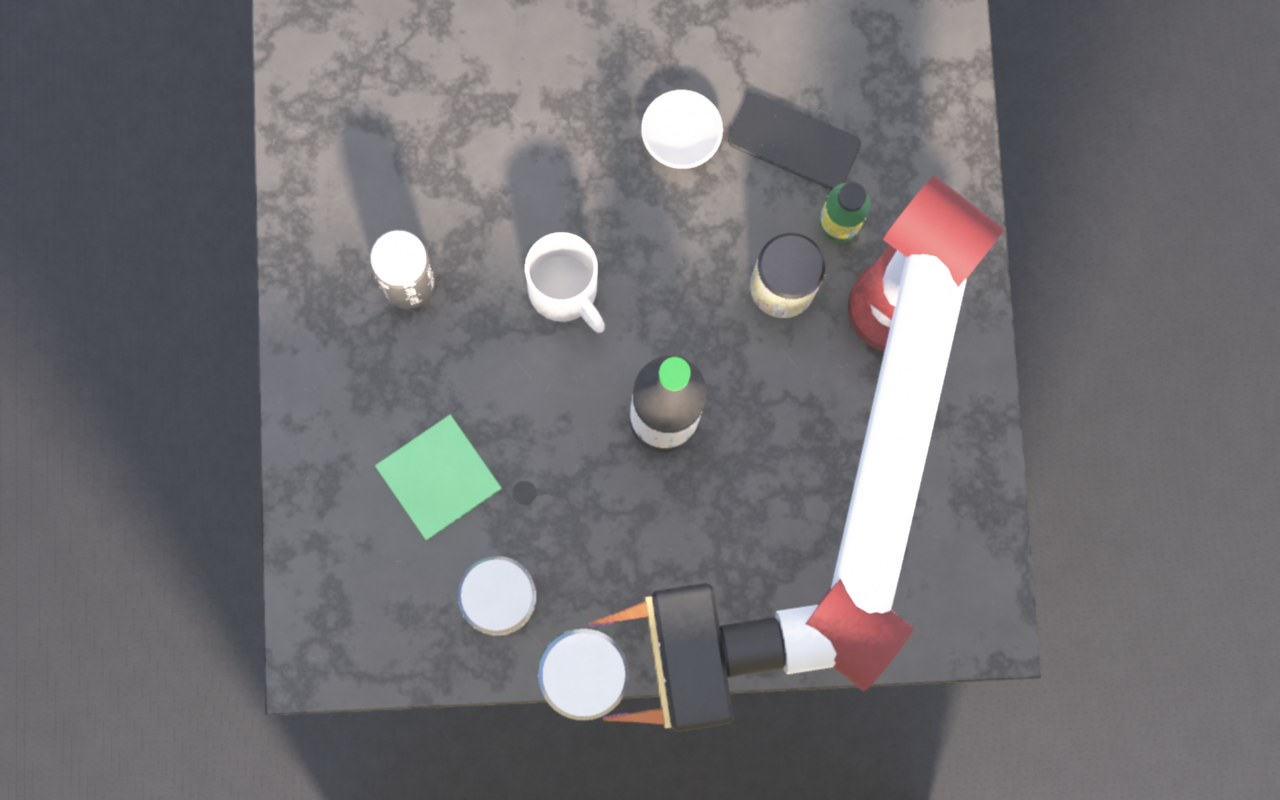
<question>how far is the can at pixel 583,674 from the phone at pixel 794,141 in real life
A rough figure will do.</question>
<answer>approximately 0.7 meters</answer>
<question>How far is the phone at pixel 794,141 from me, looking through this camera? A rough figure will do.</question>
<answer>approximately 2.4 meters</answer>
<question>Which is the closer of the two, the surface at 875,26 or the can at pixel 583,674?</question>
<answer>the can at pixel 583,674</answer>
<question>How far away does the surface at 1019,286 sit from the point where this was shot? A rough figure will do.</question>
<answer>approximately 3.3 meters</answer>
